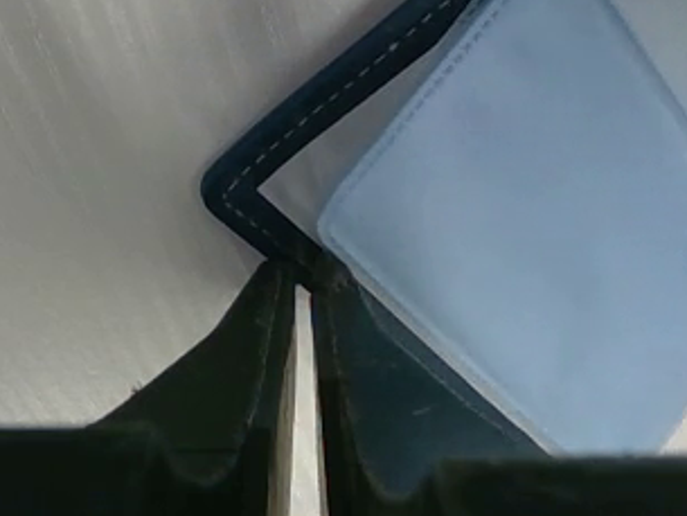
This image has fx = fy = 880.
is the camera less than 6 cm away from pixel (489, 66)
Options: Yes | No

No

What distance separates pixel (104, 478) from pixel (296, 271)?
Options: 17.8 cm | 11.0 cm

11.0 cm

As seen in the photo, which lies farther from the camera: pixel (104, 478) or pixel (262, 258)?
Options: pixel (262, 258) | pixel (104, 478)

pixel (262, 258)

What distance is pixel (685, 332) from the camera at?
Options: 34.0 cm | 8.9 cm | 17.4 cm

17.4 cm

Camera-to-pixel (634, 39) range?
Options: 127.1 cm | 29.0 cm | 60.8 cm | 13.9 cm

13.9 cm

Let me know whether pixel (296, 271) is farther from the camera than 20 cm.
Options: No | Yes

No

How far is pixel (634, 39) to pixel (685, 332)?
Options: 6.3 cm | 14.7 cm | 9.6 cm

6.3 cm

